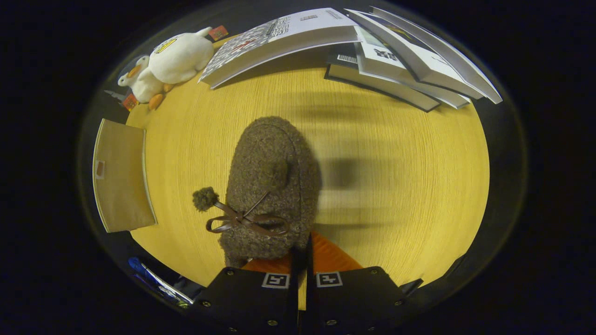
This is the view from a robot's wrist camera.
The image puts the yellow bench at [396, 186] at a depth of 16.9 centimetres.
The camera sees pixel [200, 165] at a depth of 19.9 centimetres.
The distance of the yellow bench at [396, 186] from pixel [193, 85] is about 43.4 centimetres.
